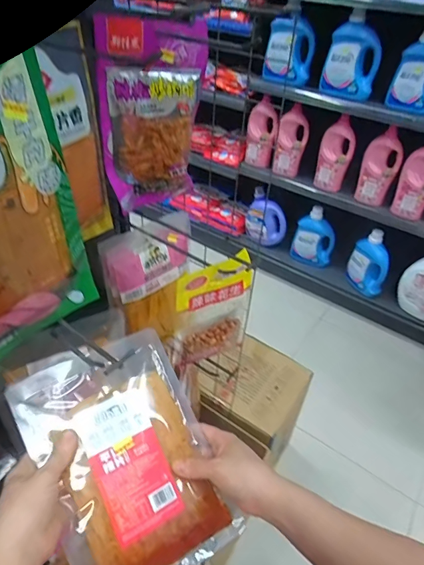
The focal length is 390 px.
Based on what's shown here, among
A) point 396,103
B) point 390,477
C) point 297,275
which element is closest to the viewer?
point 390,477

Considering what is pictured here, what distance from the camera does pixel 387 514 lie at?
1.316 meters

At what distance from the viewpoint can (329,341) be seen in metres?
1.959

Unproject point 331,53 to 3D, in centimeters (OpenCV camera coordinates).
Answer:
(45.8, -87.4, 149.4)

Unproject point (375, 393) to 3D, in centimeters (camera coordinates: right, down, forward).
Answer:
(78.8, 53.2, 188.2)

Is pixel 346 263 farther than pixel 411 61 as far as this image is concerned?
Yes

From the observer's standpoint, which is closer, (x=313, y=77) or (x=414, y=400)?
(x=313, y=77)

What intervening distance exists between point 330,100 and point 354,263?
707 millimetres

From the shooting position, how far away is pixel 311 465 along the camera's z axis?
1.413m

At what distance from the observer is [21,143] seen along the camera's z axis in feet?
1.050

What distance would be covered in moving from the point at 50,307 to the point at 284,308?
1700 mm

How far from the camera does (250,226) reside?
80.33 inches

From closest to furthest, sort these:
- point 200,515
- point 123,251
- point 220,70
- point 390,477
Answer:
1. point 200,515
2. point 123,251
3. point 390,477
4. point 220,70

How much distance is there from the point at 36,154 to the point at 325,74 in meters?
1.530

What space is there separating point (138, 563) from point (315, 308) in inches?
66.68

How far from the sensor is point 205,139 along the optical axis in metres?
2.032

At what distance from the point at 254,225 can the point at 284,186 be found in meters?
0.260

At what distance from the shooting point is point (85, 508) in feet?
1.292

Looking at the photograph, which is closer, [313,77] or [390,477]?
[390,477]

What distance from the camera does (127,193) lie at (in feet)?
1.925

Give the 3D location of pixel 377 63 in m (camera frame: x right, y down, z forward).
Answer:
(0.621, -0.820, 1.465)

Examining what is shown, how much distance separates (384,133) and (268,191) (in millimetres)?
581

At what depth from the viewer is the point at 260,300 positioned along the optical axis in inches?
81.07
